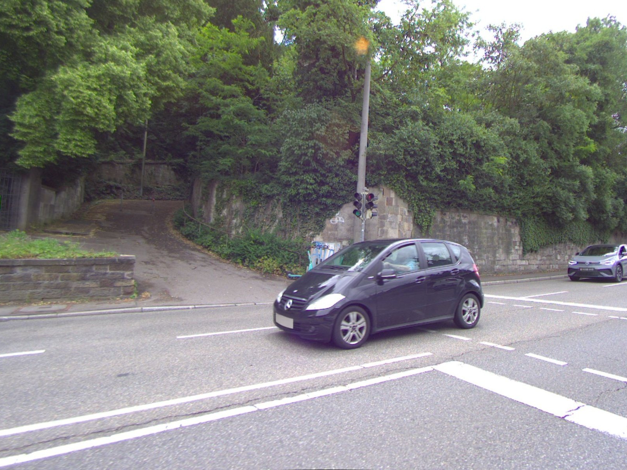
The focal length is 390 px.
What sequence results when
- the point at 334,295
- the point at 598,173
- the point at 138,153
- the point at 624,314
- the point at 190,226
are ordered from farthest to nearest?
1. the point at 138,153
2. the point at 598,173
3. the point at 190,226
4. the point at 624,314
5. the point at 334,295

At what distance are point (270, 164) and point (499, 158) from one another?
10623mm

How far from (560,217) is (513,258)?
4.33 metres

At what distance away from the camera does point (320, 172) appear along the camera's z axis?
15.1 metres

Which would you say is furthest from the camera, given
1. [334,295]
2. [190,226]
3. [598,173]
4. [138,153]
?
[138,153]

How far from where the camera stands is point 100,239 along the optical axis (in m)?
14.6

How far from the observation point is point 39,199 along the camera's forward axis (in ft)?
50.5

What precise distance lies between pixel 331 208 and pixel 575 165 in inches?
571

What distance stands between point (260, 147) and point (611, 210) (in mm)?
24734

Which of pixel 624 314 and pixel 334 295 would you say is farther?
pixel 624 314

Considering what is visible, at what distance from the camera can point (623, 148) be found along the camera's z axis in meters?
26.4

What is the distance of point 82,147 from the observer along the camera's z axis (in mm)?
11887

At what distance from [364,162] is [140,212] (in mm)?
12646

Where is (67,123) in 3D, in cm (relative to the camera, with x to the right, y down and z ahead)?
(-724, -317, 1178)

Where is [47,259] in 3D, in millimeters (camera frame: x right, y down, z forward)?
(-6247, 549, 9373)

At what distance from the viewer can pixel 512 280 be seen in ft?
50.9

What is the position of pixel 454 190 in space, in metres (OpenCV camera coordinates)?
(6.18, -1.87, 16.67)

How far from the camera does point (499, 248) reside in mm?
18714

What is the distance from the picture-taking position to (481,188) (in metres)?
16.5

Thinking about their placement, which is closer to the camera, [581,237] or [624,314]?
[624,314]

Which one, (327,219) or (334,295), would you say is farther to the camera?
(327,219)

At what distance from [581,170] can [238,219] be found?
720 inches

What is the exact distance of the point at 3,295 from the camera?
9.03 metres
